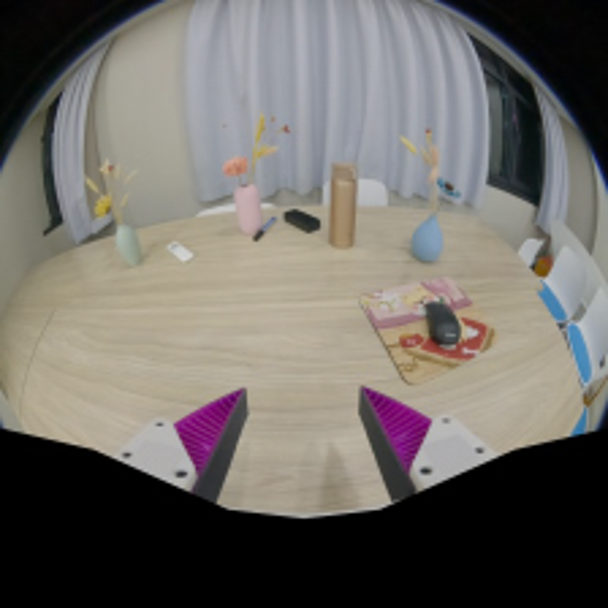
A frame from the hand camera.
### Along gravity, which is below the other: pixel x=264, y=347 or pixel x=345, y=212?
pixel x=264, y=347

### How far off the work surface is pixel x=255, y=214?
6.2 centimeters

